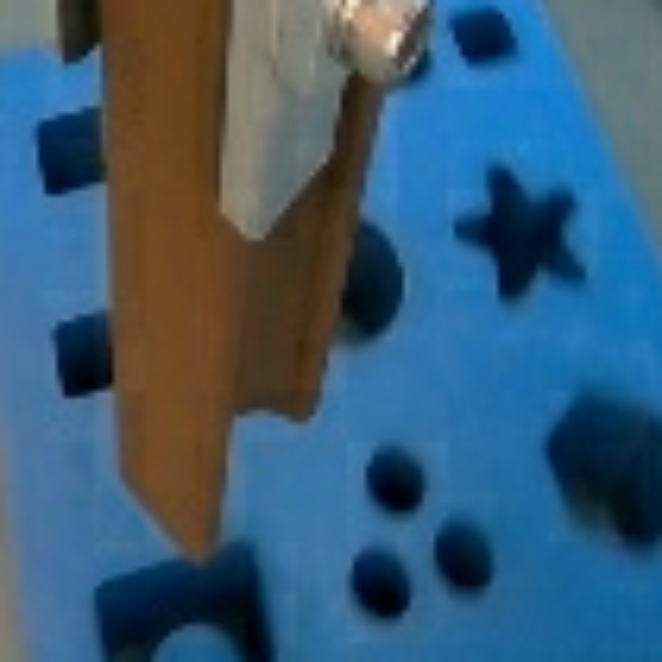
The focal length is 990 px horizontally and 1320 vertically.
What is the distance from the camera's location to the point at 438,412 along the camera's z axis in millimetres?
334

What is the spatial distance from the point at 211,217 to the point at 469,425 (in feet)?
0.636

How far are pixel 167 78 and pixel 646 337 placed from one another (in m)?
0.250

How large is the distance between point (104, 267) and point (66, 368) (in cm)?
3.0

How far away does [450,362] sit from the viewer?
34.2 cm

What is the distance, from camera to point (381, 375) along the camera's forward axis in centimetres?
33.7

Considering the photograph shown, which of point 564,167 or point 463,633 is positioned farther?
point 564,167

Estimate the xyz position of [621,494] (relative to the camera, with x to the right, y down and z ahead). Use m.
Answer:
(0.098, 0.042, 0.368)

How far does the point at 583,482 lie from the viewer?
1.217ft

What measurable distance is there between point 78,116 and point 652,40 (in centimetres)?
26.6

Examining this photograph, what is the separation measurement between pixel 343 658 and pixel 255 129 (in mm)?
194

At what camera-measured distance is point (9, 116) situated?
0.363 meters

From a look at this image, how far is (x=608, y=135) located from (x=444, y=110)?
0.336ft

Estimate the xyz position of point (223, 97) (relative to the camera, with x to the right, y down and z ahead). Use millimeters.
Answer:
(-15, -24, 137)

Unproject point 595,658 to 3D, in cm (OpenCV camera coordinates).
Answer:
(7.4, 7.1, 30.8)

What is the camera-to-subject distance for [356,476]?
0.321 m

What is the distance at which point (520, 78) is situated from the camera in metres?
0.395

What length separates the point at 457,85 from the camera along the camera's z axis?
0.391 m

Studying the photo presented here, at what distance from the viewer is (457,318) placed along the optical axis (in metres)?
0.349
